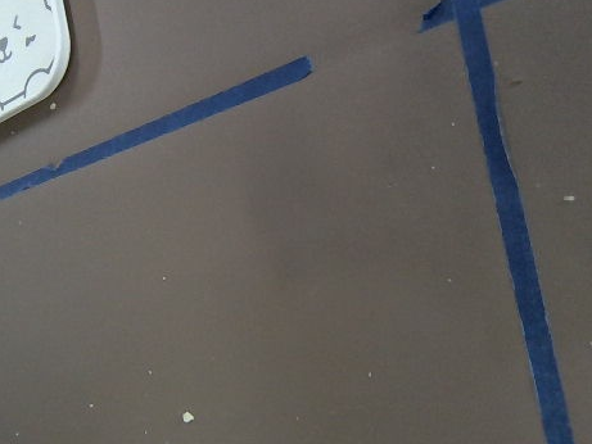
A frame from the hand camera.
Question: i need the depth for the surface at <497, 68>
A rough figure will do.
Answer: Somewhere near 24 centimetres.

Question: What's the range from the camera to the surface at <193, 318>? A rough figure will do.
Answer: Somewhere near 32 centimetres.

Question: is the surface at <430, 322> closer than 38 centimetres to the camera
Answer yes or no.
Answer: yes

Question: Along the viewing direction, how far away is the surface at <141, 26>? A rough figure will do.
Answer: Roughly 33 centimetres.

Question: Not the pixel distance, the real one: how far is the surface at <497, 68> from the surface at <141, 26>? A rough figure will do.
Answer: Just about 20 centimetres.

